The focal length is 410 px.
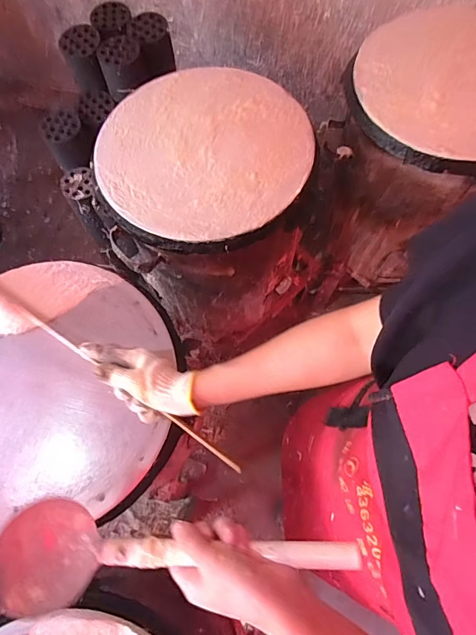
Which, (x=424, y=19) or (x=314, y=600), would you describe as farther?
(x=424, y=19)

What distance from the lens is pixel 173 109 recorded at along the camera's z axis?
0.723 metres

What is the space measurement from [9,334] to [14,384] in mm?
76

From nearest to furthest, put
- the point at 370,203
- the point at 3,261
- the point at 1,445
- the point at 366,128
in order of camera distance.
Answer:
1. the point at 1,445
2. the point at 366,128
3. the point at 370,203
4. the point at 3,261

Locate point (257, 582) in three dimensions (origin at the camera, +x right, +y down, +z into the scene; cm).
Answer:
(1.5, 20.8, 33.0)

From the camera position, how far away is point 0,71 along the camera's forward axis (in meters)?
1.707

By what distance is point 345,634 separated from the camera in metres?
0.322

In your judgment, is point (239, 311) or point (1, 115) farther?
point (1, 115)

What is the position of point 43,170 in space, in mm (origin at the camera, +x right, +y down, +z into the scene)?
(-822, -620, 1678)

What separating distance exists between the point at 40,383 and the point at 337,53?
1.357 m

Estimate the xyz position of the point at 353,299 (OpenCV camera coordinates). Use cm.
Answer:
(43.6, -6.9, 155.7)

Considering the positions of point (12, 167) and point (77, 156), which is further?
point (12, 167)

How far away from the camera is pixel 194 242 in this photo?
641 millimetres

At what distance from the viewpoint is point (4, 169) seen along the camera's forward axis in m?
1.695

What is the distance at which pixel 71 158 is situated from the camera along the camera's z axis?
1046 millimetres

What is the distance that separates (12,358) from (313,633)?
49.6 cm

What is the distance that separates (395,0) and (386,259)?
2.556 feet

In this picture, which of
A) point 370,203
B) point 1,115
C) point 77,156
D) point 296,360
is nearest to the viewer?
point 296,360

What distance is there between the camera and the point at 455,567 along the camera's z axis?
0.805ft

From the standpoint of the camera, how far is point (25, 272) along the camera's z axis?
618 millimetres

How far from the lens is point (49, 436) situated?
550 millimetres

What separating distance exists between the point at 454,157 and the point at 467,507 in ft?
2.096

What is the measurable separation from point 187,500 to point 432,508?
1.181 m
